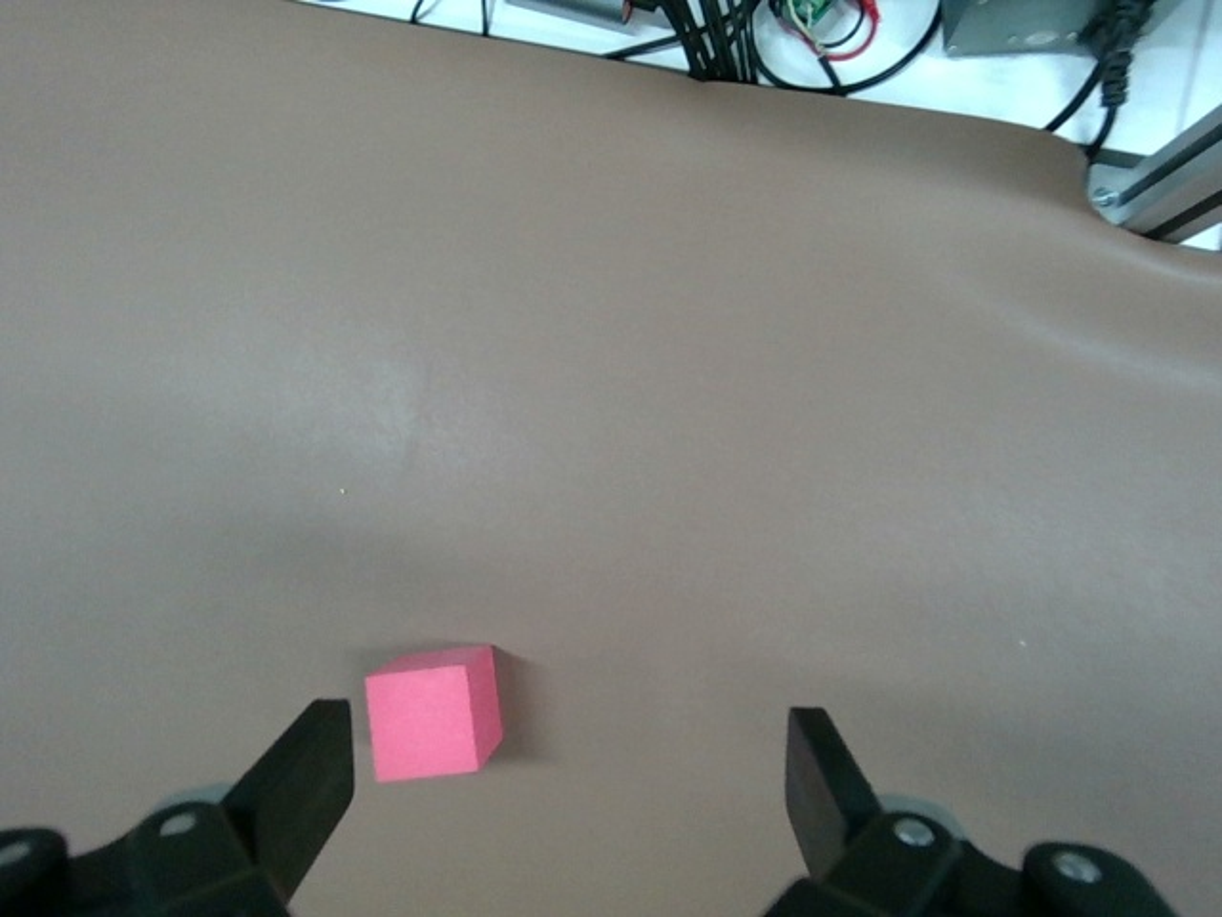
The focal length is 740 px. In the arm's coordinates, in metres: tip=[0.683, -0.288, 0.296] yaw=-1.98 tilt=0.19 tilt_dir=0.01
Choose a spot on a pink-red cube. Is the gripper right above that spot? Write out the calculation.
Pink-red cube: at (436, 711)
Going straight down, the gripper lands at: (641, 607)
Offset right in the picture ≈ -0.112 m
Offset up in the picture ≈ -0.049 m
Picture right, in the arm's axes = (cos(yaw), sin(yaw)) = (cos(-1.98), sin(-1.98)) = (-0.398, -0.917)
Picture up, in the arm's axes = (-sin(yaw), cos(yaw)) = (0.917, -0.398)
Move = offset right × picture right + offset up × picture up = -0.112 × (-0.398, -0.917) + (-0.049) × (0.917, -0.398) = (0.000, 0.122) m
Target = tip + move = (0.683, -0.288) + (0.000, 0.122) = (0.683, -0.166) m
Length of the move = √(0.000² + 0.122²) = 0.122 m
Lined up (within 0.02 m)? 0.122 ≥ 0.02, so no
